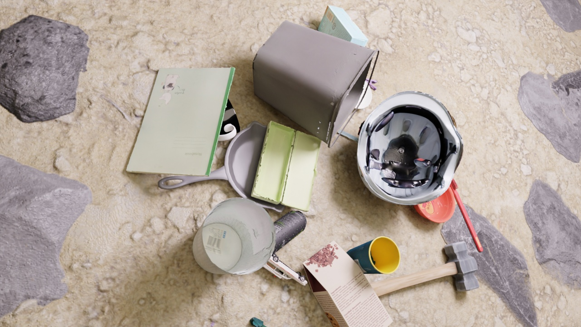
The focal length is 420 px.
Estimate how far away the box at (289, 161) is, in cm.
93.7
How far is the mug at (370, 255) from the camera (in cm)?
91.8
